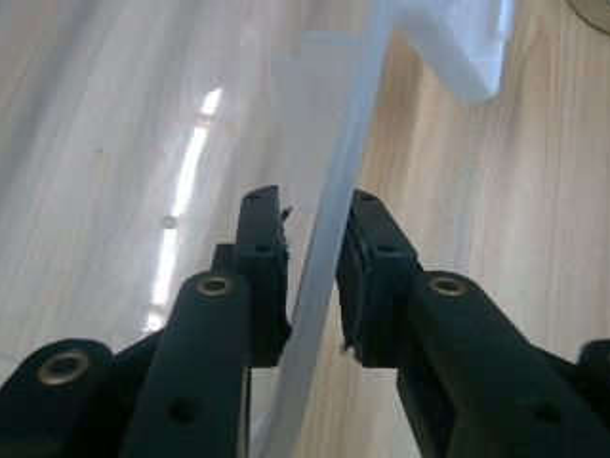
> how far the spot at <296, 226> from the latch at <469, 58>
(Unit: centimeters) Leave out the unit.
8.7
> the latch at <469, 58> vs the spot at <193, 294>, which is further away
latch at <469, 58>
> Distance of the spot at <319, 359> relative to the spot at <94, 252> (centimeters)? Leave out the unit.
10.6
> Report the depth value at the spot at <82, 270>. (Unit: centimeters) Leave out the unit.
17.2
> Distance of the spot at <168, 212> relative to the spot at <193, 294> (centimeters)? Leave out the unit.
11.4
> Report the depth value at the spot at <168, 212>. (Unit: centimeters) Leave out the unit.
17.8
